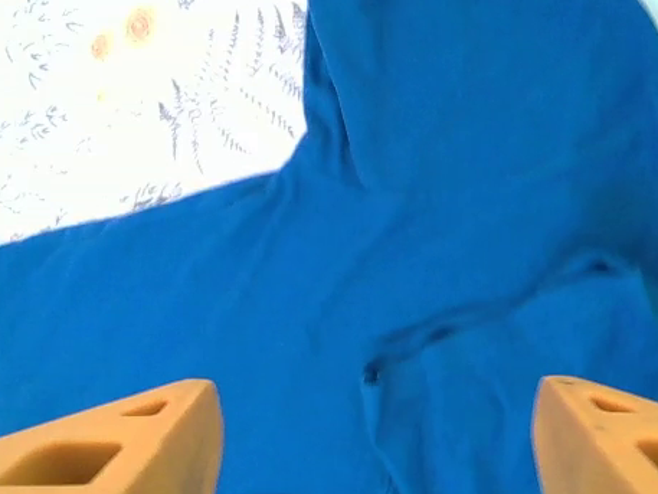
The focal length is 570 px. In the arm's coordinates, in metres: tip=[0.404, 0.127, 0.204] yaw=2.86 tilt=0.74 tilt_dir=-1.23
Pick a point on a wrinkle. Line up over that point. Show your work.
Wrinkle: at (488, 317)
Spot straight below the gripper: (566, 319)
Error right in the picture ≈ -0.036 m
Error up in the picture ≈ -0.001 m
Picture right, in the arm's axes = (cos(yaw), sin(yaw)) = (cos(2.86), sin(2.86)) = (-0.961, 0.278)
Picture up, in the arm's axes = (-sin(yaw), cos(yaw)) = (-0.278, -0.961)
Move = error right × picture right + error up × picture up = -0.036 × (-0.961, 0.278) + (-0.001) × (-0.278, -0.961) = (0.035, -0.009) m
Target = tip + move = (0.404, 0.127) + (0.035, -0.009) = (0.439, 0.118) m
Distance to move = √(0.035² + (-0.009)²) = 0.036 m
Lined up to begin with (within 0.02 m)? 0.036 ≥ 0.02, so no
